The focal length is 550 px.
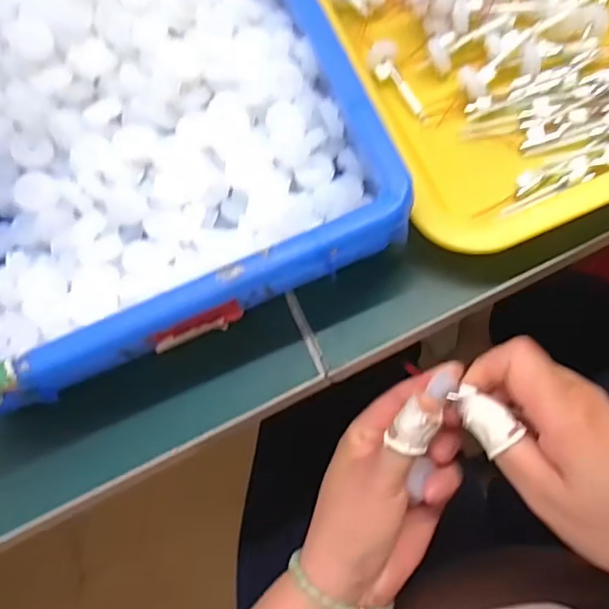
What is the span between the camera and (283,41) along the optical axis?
11.83 inches

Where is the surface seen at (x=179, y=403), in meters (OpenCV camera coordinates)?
(-0.059, 0.048, 0.299)

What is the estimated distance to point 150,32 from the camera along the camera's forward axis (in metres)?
0.311

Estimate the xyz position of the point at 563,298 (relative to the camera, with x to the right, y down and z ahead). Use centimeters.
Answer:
(27.2, -0.8, 53.9)

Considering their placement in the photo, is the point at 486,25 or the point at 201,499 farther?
the point at 201,499

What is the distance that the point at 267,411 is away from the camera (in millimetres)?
290

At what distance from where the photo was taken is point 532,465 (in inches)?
10.04

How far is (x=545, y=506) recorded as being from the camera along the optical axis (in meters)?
0.253

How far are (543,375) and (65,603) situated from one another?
97.0cm

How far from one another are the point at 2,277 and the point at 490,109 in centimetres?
26.9

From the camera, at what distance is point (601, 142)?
27.3cm

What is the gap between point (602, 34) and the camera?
0.971 feet

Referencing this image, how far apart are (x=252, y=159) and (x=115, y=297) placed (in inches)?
3.78

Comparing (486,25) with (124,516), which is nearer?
(486,25)

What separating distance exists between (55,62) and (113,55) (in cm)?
3.2

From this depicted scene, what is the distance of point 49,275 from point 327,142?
0.154 m

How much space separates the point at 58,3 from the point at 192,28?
7.0 cm

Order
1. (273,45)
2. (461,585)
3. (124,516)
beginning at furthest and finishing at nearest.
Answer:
(124,516) → (461,585) → (273,45)

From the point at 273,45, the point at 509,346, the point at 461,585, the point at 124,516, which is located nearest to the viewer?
the point at 509,346

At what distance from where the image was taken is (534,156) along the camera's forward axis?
287 millimetres

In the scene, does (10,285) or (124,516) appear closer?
(10,285)

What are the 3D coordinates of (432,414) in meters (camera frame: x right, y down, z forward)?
(0.068, 0.055, 0.280)

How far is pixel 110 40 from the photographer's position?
12.54 inches
